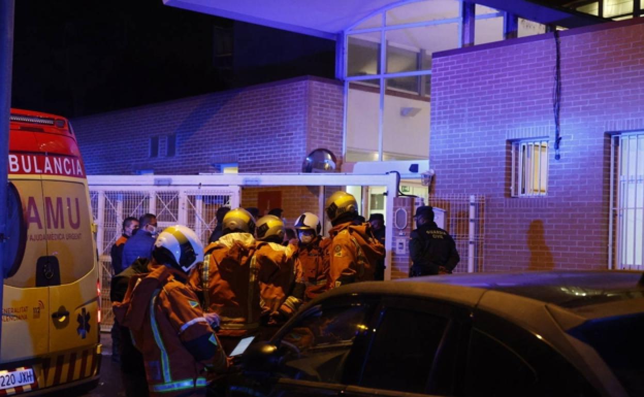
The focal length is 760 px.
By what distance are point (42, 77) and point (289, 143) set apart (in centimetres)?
2131

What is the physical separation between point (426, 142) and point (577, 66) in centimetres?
471

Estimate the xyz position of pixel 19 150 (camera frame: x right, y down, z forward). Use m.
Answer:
(-2.51, -0.40, 6.33)

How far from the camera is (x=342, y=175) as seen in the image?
10.9 meters

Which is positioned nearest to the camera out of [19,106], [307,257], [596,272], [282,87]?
[596,272]

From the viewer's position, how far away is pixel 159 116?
1700cm

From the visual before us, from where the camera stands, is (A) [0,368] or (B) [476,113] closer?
(A) [0,368]

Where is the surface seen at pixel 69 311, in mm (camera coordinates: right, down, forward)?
(-2110, 948, 6395)

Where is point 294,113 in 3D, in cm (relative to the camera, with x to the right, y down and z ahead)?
(-52, -159, 1430)

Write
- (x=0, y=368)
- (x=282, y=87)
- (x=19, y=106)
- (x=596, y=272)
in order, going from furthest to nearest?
1. (x=19, y=106)
2. (x=282, y=87)
3. (x=0, y=368)
4. (x=596, y=272)

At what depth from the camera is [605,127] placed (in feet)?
33.1

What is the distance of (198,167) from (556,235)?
8243 millimetres

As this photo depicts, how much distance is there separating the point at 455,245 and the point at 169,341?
257 inches

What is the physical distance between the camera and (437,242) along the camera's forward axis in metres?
9.77

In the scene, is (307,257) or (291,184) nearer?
(307,257)

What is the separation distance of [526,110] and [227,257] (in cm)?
595

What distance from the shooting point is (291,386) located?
3898 millimetres

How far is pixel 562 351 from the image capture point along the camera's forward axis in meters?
2.75

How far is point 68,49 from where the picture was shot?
3100 cm

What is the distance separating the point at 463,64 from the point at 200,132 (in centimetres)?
643

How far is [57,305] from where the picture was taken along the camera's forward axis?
6.29m

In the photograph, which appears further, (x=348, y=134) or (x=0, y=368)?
(x=348, y=134)

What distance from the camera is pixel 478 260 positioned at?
11.1 m
